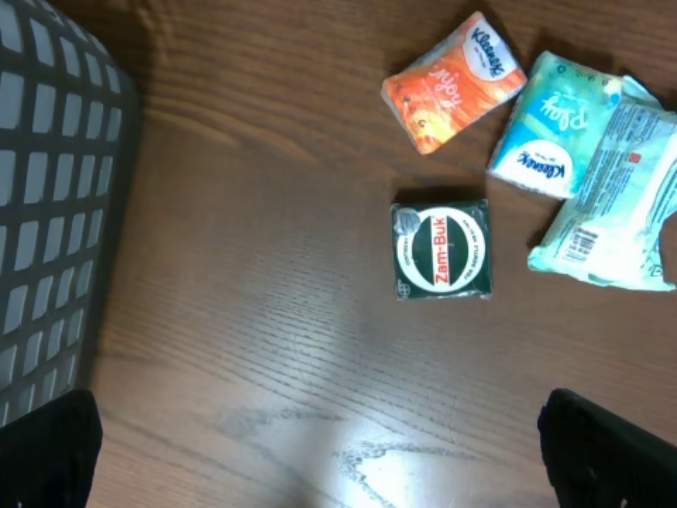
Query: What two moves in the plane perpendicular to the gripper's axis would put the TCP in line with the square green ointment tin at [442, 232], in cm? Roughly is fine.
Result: 8 cm right, then 4 cm down.
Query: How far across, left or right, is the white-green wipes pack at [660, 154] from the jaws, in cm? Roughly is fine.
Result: 19 cm right.
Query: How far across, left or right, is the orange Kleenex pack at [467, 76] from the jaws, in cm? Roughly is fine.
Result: 9 cm right.
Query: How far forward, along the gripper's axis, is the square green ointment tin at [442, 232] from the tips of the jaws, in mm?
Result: 200 mm.
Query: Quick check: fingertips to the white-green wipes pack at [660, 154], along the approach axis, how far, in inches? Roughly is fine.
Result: 7 in.
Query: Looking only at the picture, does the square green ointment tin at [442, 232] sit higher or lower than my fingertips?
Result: Higher.
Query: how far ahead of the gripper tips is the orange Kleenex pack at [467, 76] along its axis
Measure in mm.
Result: 218 mm.
